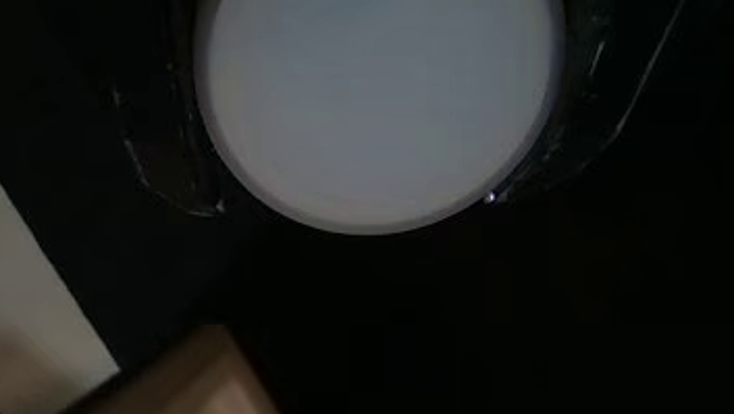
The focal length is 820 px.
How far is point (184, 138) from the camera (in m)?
0.083
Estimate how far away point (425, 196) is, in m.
0.081
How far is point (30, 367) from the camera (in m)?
0.751
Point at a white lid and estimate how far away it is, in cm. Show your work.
Position in the image: (381, 32)
Opposite edges: (200, 59), (558, 59)
Size in the image = 558 − 200 = 358 px
True size ≈ 3.2 cm
Distance = focal length × true size / size in the image = 820 × 3.2 / 358 = 7.3 cm
